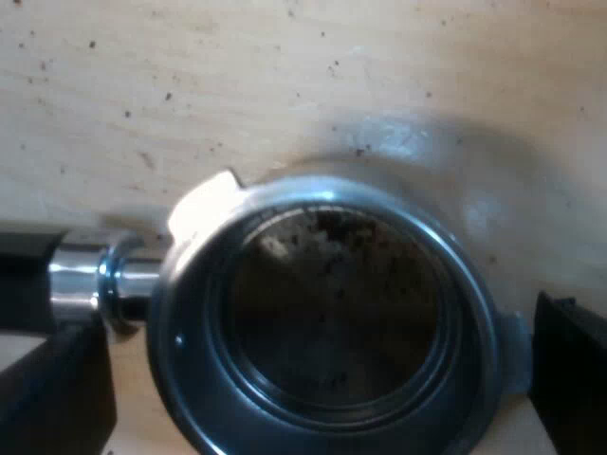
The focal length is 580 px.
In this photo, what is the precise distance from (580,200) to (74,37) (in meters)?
0.120

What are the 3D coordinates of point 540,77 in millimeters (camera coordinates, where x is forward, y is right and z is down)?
(118, 46, -33)

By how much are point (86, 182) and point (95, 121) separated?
15 mm

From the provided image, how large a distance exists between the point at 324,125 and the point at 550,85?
47 mm

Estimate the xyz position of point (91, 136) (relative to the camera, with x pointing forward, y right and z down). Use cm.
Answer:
(14.1, -5.3, -2.5)

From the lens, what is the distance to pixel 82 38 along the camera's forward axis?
0.452 feet

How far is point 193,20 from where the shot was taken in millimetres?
131

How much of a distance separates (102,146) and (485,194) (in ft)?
0.295

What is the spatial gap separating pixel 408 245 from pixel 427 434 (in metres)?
0.038

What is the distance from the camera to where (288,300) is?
12.7cm

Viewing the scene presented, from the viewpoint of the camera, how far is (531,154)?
0.121 metres

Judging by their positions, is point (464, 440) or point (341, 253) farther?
point (341, 253)

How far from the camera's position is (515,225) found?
0.406 ft

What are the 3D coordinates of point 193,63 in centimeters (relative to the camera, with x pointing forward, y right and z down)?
(13.3, -2.7, -4.0)

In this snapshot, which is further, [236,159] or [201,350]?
[236,159]

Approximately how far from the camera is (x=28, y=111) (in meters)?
0.144

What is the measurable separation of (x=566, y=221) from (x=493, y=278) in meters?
0.019

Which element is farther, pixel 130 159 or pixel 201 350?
pixel 130 159

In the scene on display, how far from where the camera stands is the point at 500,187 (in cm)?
12.3

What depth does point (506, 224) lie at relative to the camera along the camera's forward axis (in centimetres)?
12.4

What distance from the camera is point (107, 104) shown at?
139 millimetres
